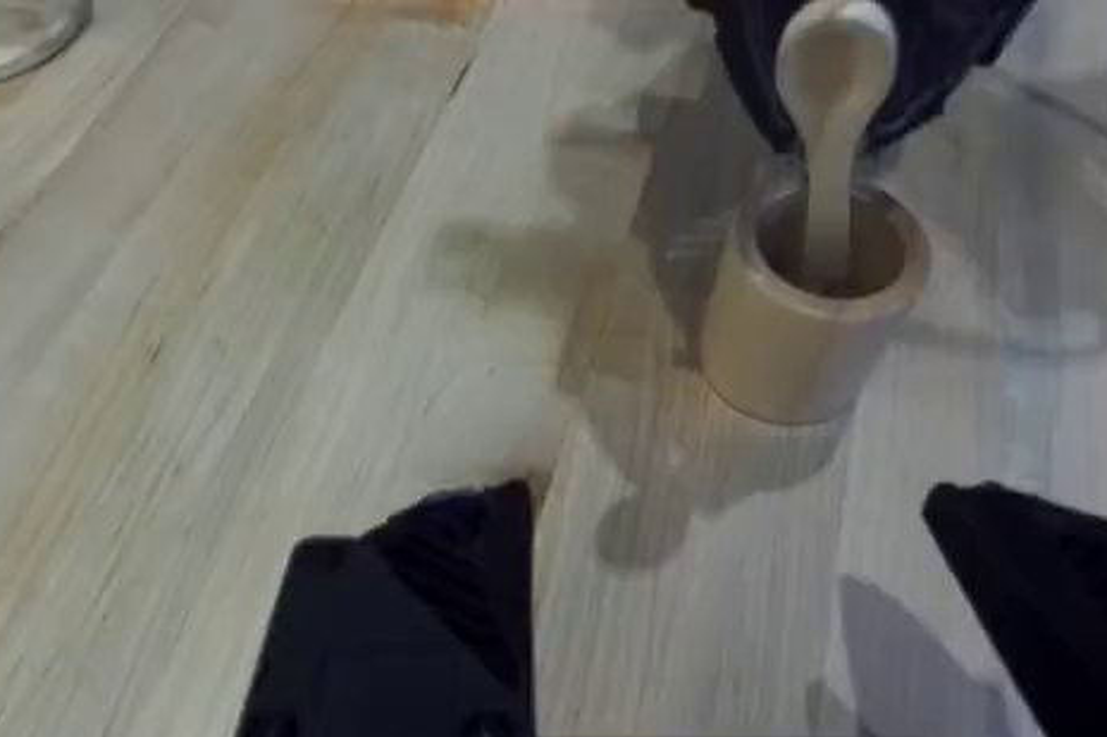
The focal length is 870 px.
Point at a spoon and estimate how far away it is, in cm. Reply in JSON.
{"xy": [836, 60], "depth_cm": 18.4}
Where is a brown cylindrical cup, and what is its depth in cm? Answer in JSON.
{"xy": [793, 332], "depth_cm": 25.3}
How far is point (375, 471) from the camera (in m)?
0.282
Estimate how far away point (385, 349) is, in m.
0.306
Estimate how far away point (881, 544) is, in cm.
27.0
